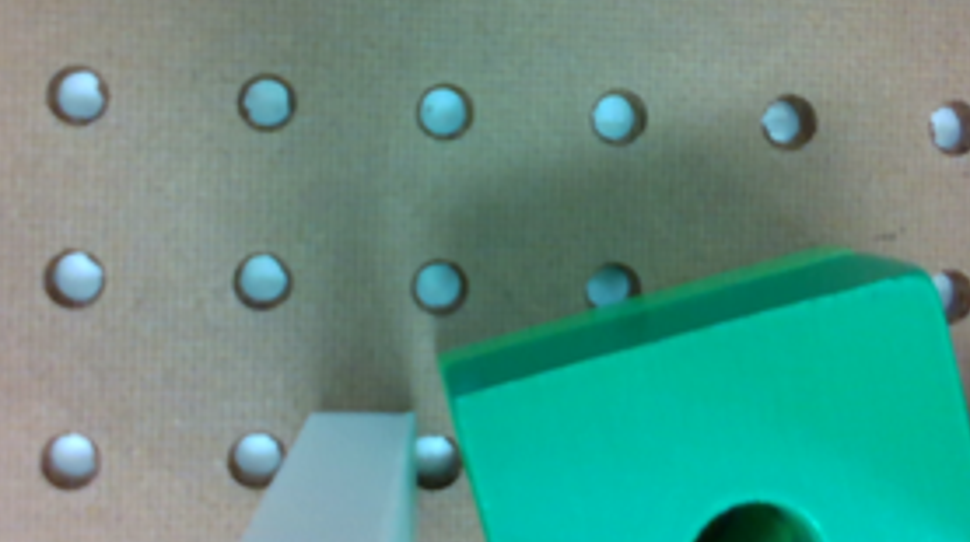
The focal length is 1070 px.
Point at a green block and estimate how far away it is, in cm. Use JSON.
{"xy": [730, 452], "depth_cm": 12.8}
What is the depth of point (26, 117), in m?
0.148
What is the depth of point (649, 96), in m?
0.157
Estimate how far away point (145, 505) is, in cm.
15.2
